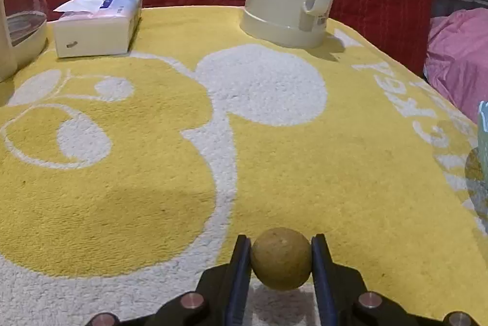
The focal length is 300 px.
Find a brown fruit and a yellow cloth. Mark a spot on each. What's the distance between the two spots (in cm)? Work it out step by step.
Brown fruit: at (279, 251), depth ≈ 11.2 cm
Yellow cloth: at (88, 172), depth ≈ 16.6 cm
Difference in the image plane ≈ 12.9 cm
Depth difference = 16.6 − 11.2 = 5.4 cm
Distance = √(difference in the image plane² + depth difference²) = √(12.9² + 5.4²) = 14.0 cm
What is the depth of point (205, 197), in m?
0.176
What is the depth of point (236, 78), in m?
0.278
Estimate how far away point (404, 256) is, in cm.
17.3
